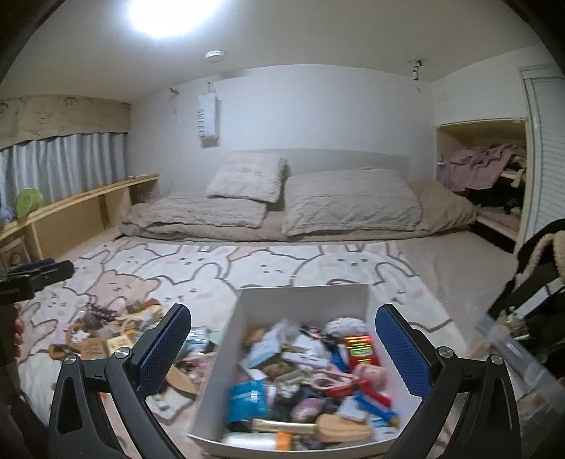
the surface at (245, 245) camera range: 0.932 m.
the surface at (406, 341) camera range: 0.076 m.
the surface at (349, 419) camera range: 0.212 m.
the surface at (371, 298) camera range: 0.389 m.
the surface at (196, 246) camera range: 0.907 m.
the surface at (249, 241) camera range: 0.975 m.
